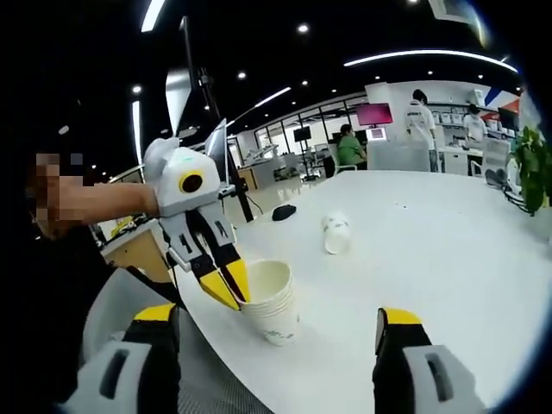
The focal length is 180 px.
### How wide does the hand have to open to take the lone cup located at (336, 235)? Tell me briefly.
5.6cm or so.

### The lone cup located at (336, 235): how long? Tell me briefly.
Around 9.5cm, longest side.

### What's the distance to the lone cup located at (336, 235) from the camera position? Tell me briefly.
Roughly 36.2cm.

